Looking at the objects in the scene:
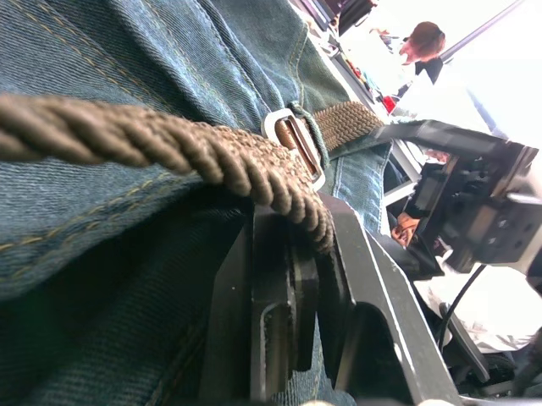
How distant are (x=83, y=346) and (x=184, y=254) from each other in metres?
0.03

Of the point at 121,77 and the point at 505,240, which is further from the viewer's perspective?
the point at 505,240

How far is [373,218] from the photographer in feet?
0.55

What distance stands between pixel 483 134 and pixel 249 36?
131 mm

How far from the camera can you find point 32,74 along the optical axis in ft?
0.26

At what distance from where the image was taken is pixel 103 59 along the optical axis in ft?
0.30

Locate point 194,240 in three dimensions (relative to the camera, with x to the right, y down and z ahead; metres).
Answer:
(-0.019, 0.010, 0.085)

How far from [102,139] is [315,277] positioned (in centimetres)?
4.3

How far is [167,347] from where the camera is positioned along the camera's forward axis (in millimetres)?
72

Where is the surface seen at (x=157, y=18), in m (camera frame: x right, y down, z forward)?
(-0.036, -0.058, 0.104)

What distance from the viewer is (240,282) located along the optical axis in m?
0.06

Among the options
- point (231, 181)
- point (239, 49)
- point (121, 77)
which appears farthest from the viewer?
point (239, 49)

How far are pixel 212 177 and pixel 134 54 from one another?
59mm

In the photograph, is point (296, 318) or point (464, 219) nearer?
point (296, 318)

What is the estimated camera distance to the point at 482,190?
0.15m

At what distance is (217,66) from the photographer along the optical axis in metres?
0.13

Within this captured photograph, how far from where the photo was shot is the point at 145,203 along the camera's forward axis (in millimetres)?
75

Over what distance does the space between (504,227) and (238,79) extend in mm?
138

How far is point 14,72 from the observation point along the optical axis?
3.01 inches

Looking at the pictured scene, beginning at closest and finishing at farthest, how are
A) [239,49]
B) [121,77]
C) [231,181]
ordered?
1. [231,181]
2. [121,77]
3. [239,49]

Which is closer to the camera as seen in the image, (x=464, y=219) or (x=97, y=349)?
(x=97, y=349)

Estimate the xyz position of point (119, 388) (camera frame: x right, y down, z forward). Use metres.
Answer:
(-0.030, 0.037, 0.065)

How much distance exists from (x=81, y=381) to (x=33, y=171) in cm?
4.3
